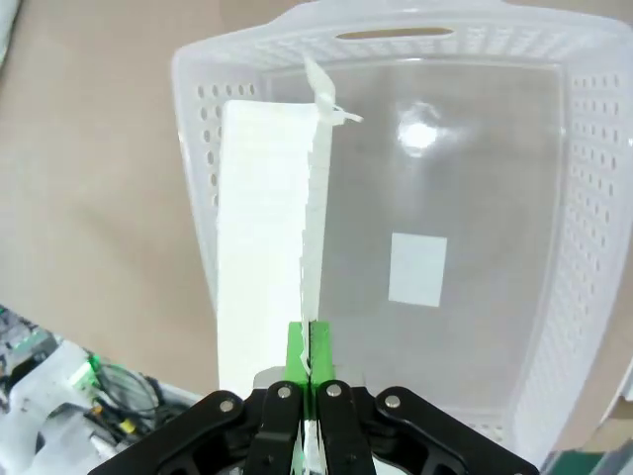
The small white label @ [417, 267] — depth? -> 229 mm.
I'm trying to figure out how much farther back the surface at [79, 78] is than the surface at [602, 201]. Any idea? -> 146 mm.
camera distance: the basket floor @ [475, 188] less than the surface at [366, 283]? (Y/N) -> Y.
